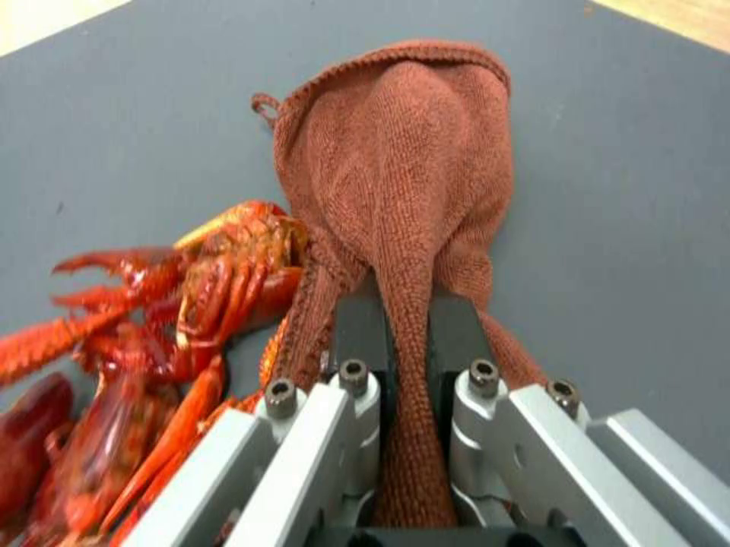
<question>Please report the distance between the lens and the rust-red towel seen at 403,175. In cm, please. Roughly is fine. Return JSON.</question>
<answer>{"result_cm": 13}</answer>
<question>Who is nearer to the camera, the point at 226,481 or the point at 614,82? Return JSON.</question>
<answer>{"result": "point at 226,481"}</answer>
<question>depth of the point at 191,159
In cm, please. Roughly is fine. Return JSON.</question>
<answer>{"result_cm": 21}</answer>
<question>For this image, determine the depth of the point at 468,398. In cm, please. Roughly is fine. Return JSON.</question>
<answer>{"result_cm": 8}</answer>
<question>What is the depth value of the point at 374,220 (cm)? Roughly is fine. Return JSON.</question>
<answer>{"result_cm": 13}</answer>
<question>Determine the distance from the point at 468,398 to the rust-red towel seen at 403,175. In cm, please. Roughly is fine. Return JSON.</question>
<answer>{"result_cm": 7}</answer>
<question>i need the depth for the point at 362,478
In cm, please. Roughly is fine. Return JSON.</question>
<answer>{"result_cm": 9}</answer>
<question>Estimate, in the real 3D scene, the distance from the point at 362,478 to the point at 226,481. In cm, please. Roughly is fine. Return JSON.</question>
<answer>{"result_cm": 3}</answer>
